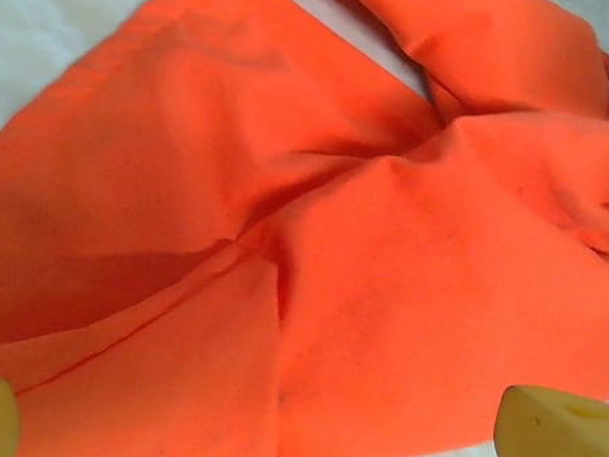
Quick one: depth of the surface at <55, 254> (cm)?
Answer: Around 19.7 centimetres.
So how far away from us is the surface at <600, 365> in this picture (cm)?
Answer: Around 30.3 centimetres.
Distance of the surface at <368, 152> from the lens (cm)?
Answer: Around 29.3 centimetres.
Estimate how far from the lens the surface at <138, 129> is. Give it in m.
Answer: Around 0.229 metres.
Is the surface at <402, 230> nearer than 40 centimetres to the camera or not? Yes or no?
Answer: Yes.
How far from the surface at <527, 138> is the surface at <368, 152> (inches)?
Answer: Around 3.1 inches.
